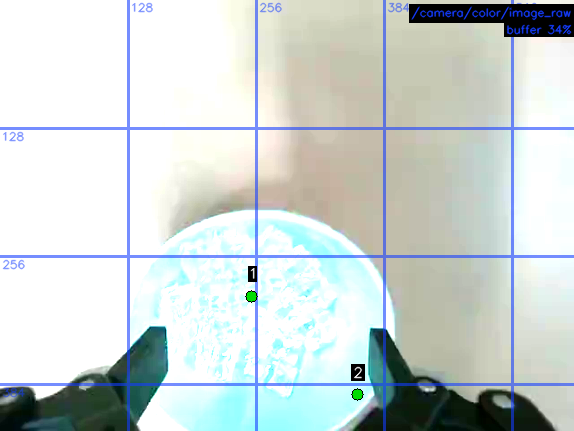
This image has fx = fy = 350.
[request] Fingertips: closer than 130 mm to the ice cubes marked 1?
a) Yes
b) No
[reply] a
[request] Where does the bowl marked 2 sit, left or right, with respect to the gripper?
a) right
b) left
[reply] a
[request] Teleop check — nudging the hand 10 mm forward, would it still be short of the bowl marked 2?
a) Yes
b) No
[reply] a
